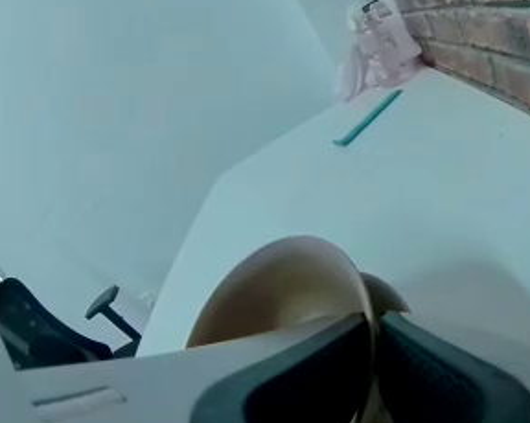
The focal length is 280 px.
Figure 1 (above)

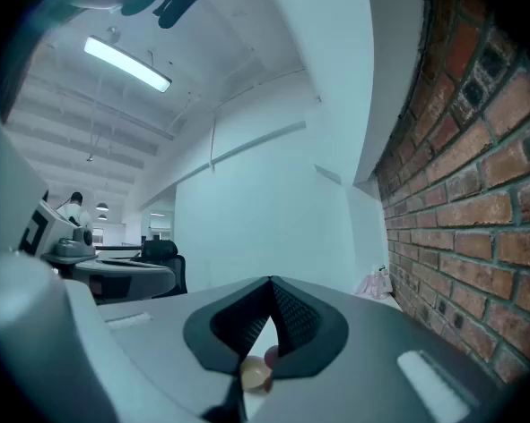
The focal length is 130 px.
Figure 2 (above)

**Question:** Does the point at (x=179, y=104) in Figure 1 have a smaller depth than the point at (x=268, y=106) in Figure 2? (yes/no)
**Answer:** Yes.

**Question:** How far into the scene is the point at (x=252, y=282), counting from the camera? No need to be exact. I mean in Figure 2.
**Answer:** ~10 cm.

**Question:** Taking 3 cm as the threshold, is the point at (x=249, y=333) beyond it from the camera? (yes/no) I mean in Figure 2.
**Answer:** Yes.

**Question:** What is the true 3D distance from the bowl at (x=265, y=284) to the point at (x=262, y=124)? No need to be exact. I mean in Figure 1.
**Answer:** ~75 cm.

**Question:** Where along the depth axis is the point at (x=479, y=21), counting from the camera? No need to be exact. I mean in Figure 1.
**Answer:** ~20 cm.

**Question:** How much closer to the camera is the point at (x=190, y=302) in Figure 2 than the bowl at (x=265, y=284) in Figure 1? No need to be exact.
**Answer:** 10 cm.

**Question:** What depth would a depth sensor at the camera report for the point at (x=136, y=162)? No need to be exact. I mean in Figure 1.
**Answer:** ~103 cm.

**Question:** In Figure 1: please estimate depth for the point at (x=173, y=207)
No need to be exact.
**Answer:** ~112 cm.

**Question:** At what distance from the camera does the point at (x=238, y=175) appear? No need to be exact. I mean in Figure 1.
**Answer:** ~68 cm.

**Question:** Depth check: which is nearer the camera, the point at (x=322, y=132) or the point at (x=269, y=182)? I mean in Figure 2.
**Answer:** The point at (x=322, y=132).

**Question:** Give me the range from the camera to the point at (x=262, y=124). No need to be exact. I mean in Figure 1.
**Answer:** ~85 cm.

